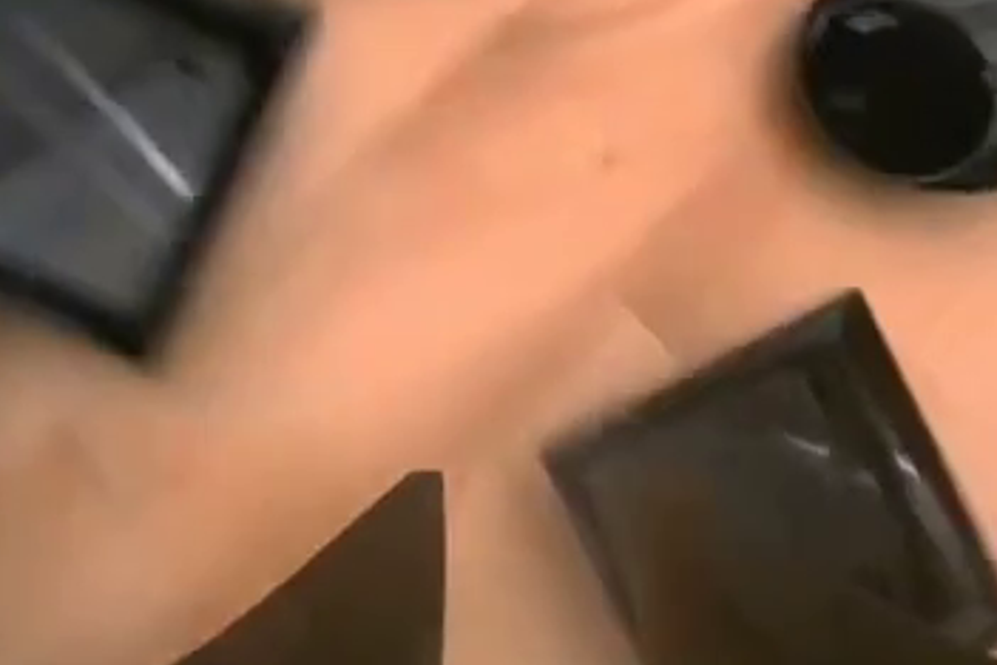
need to line the fingers up with the square mini plate at pixel x=791, y=427, which way, left or right?
right
Are the gripper fingertips closer than 0.086 metres to the glossy black teardrop plate at pixel x=992, y=44?
no
Give the along-axis distance from the fingertip plane to the square mini plate at pixel x=791, y=427.
0.040 metres
